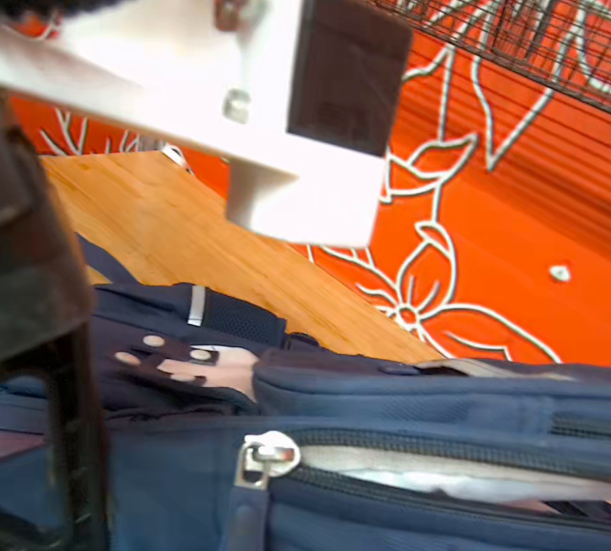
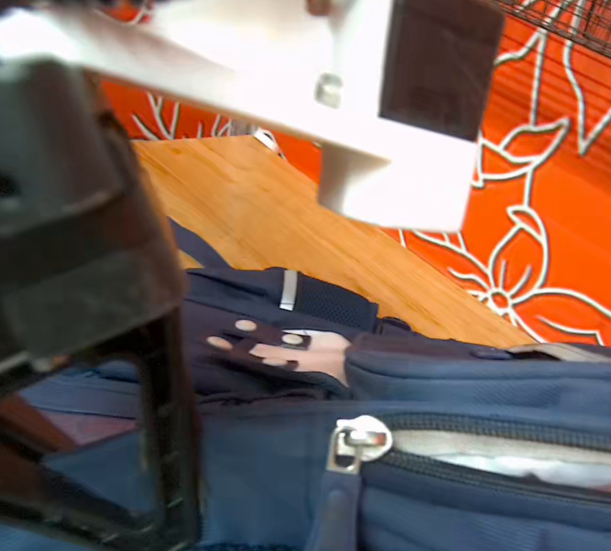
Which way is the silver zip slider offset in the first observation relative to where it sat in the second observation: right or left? left
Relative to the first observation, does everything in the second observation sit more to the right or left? right
